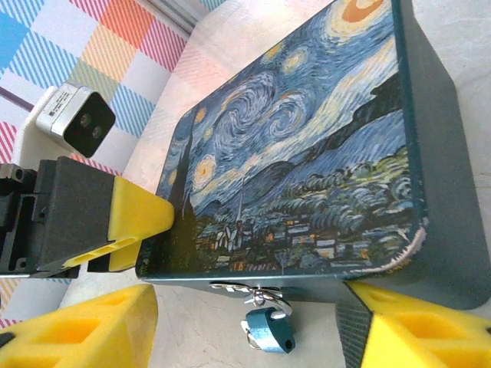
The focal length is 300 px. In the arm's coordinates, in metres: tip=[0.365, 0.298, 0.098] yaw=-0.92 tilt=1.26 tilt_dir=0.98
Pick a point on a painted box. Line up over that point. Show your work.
Painted box: at (309, 174)
Spot straight below the gripper: (270, 305)
Gap right in the picture ~ 0.024 m
Gap up in the picture ~ 0.040 m
Picture right, in the arm's axes = (cos(yaw), sin(yaw)) = (cos(-0.92), sin(-0.92)) = (0.606, -0.796)
Picture up, in the arm's axes = (-sin(yaw), cos(yaw)) = (0.796, 0.606)
Move = gap right * picture right + gap up * picture up = 0.024 * (0.606, -0.796) + 0.040 * (0.796, 0.606) = (0.046, 0.005) m
New position = tip + move = (0.365, 0.298) + (0.046, 0.005) = (0.411, 0.303) m
Distance to move = sqrt(0.046**2 + 0.005**2) = 0.046 m
Lined up to begin with (within 0.02 m)? 0.046 >= 0.02, so no
